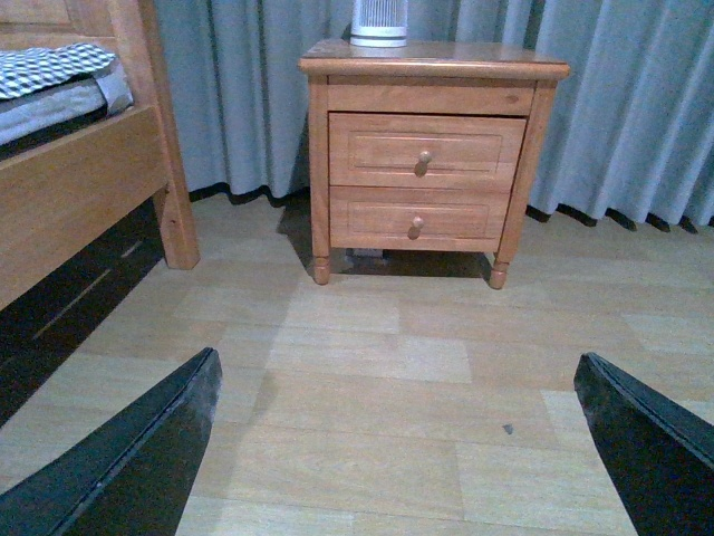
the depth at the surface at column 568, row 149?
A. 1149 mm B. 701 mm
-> A.
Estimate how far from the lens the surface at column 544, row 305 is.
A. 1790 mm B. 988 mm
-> B.
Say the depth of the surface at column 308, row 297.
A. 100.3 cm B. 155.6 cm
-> A.
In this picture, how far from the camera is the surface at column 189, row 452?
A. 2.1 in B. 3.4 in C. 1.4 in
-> B.
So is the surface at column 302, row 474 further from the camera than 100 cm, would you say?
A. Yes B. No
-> B.
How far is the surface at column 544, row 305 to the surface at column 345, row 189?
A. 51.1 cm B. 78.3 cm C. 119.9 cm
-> A.
